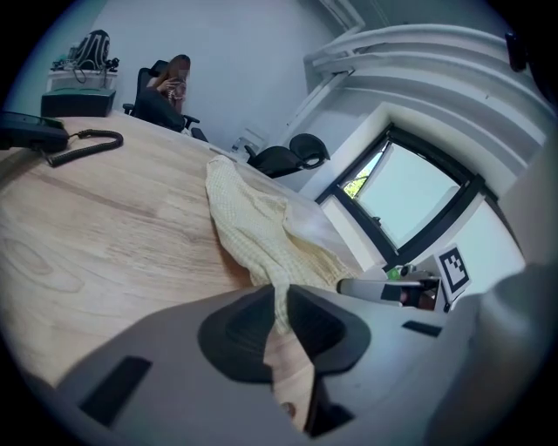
[request] Which is farther from the spot the photo was taken from, the spot at 231,137 or the spot at 223,110?
[reply] the spot at 231,137
[request] Given the spot at 360,154 and the spot at 212,119, return the one closer to the camera.
[reply] the spot at 360,154
[request] Camera-to-spot at 328,182 range in millimeters?
[reply] 1192 millimetres
[request] What's the camera depth reading for the spot at 370,179 in millimeters?
[reply] 1169 millimetres
